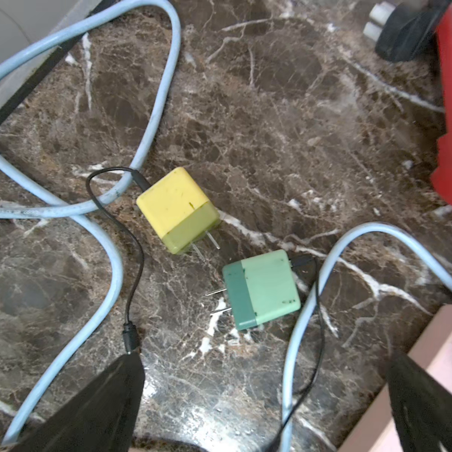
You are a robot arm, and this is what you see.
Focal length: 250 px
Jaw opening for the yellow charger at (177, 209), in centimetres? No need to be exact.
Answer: 4 cm
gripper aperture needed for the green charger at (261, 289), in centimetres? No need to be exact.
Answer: 5 cm
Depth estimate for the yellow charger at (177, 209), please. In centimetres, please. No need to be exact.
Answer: 17 cm
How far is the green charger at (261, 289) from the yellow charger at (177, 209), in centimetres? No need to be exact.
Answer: 8 cm
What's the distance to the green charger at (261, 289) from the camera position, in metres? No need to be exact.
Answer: 0.17 m
